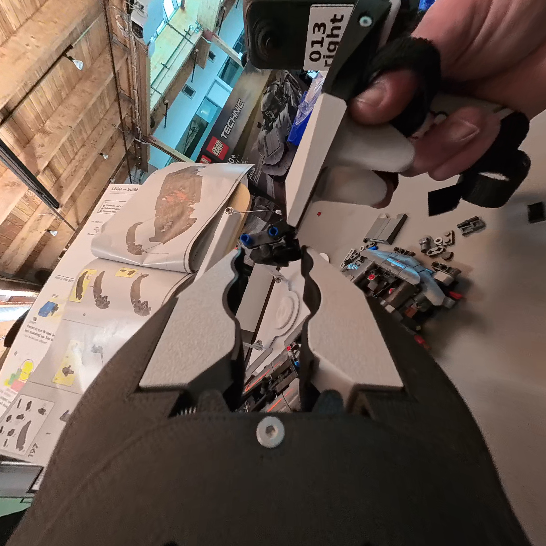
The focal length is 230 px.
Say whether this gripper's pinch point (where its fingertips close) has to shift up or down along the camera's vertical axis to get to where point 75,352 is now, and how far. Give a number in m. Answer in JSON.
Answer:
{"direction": "down", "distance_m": 0.124}

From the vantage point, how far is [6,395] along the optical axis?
0.335 metres

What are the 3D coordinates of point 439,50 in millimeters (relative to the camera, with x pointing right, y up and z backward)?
(77, 103, -106)

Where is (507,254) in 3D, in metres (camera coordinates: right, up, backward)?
(0.186, 0.015, -0.182)

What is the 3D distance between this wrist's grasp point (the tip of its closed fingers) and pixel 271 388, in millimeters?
161

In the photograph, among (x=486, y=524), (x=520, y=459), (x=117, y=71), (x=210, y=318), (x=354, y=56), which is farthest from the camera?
(x=117, y=71)

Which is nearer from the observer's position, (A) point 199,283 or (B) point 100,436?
(B) point 100,436

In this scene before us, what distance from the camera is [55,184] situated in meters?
4.425

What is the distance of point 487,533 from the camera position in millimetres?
37

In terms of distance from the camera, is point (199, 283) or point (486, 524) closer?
point (486, 524)

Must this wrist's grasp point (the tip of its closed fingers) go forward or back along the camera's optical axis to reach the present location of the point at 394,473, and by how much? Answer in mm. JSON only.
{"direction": "back", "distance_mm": 108}

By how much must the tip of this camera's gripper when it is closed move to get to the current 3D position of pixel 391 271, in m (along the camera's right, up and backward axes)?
(0.111, -0.014, -0.065)

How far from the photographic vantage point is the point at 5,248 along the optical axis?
3999 mm

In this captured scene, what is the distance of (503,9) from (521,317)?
17.6 cm

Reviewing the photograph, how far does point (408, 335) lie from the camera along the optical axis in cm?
7.6

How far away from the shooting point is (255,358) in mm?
452

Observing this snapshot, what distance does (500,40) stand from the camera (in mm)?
112

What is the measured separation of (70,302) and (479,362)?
1.581 ft

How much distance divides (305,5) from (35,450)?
49.7 cm

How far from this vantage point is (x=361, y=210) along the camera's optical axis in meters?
0.363

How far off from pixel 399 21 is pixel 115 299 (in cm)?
38.4

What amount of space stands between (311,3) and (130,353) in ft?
0.753

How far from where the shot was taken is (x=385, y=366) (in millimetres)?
67

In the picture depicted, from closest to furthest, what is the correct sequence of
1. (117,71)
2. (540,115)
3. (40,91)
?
(540,115)
(40,91)
(117,71)

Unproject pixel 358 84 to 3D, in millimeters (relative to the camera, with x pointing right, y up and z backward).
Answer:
(42, 93, -113)

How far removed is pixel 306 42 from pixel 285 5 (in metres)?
0.025
